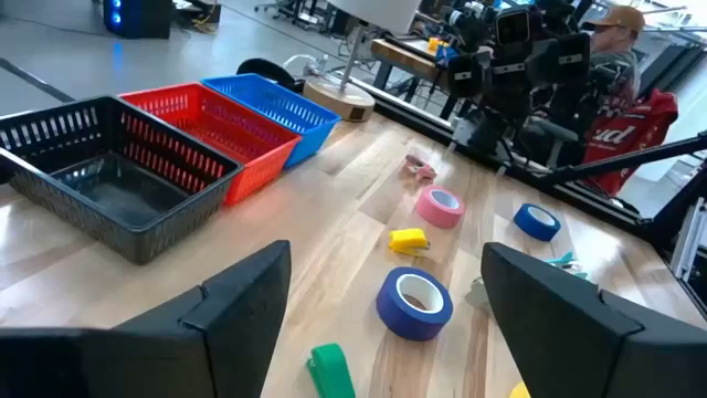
- Hit the basket at column 102, row 164 from its left side, as seen in the image: would it move toward the picture's middle?
- yes
- If this photo were flipped upside down, would the blue tape roll at column 413, row 322 appear below the pink tape roll at column 440, row 206?
- no
